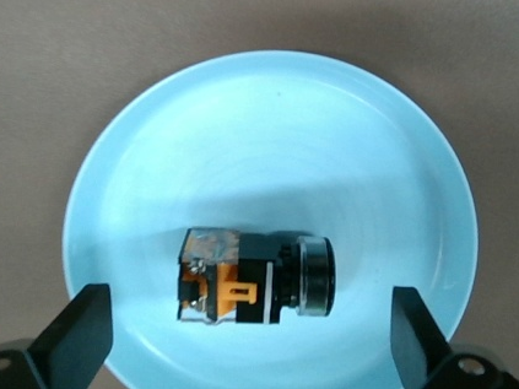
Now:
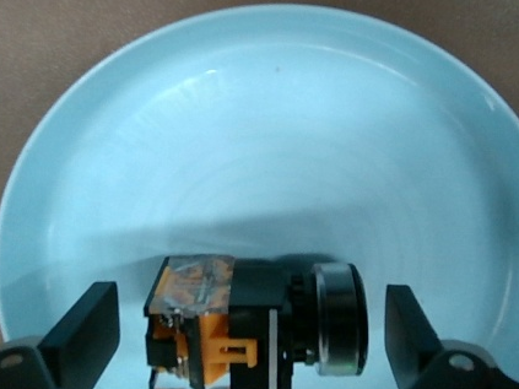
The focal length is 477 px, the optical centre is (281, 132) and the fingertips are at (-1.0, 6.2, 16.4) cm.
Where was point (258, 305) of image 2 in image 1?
[260, 258]
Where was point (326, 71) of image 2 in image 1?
[314, 97]
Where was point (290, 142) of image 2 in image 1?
[285, 147]
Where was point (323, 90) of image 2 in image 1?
[310, 110]
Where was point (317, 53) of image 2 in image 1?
[308, 84]
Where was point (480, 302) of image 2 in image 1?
[418, 272]
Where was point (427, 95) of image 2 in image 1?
[384, 117]
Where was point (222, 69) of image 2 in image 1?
[240, 92]
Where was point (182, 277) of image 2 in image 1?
[202, 241]
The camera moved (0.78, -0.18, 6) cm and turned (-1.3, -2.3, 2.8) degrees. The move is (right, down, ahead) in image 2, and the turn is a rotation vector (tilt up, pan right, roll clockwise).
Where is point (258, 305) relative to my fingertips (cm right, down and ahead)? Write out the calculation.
Same point in image 1: (260, 258)
Lens distortion: small
With the camera's turn undone = (260, 258) rotated by (1.3, 2.3, -2.8) degrees = (285, 247)
Shift in y = 247 - 305 = -58 px
Pixels from centre = 247 - 132 = 115 px
Depth = (focal length * move down - pixels from centre * move ahead) / shift = (477 * (-0.18) - 115 * 6) / (-58) = (-85.86 - 690) / (-58) = -775.86 / (-58) = 13.4 cm
Right of the camera = (x - centre x) * depth / focal length = (258 - 281) * 13.4 / 477 = -0.6 cm
Down from the camera = (y - centre y) * depth / focal length = (305 - 132) * 13.4 / 477 = 4.9 cm
From the fingertips = (right, down, depth) - fingertips = (-0.6, 4.9, 13.4) - (-1.0, 6.2, 16.4) = (0.4, -1.3, -3.0) cm
Between the fingers? maybe
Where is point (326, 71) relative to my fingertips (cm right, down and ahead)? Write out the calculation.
Same point in image 1: (314, 97)
Lens distortion: small
With the camera's turn undone = (314, 97) rotated by (1.3, 2.3, -2.8) degrees = (331, 84)
Shift in y = 84 - 71 = 13 px
Pixels from centre = 84 - 132 = -48 px
Depth = (focal length * move down - pixels from centre * move ahead) / shift = (477 * (-0.18) - (-48) * 6) / 13 = (-85.86 - (-288)) / 13 = 202.14 / 13 = 15.5 cm
Right of the camera = (x - centre x) * depth / focal length = (326 - 281) * 15.5 / 477 = 1.5 cm
Down from the camera = (y - centre y) * depth / focal length = (71 - 132) * 15.5 / 477 = -2.0 cm
From the fingertips = (right, down, depth) - fingertips = (1.5, -2.0, 15.5) - (-1.0, 6.2, 16.4) = (2.5, -8.2, -0.9) cm
Between the fingers? no
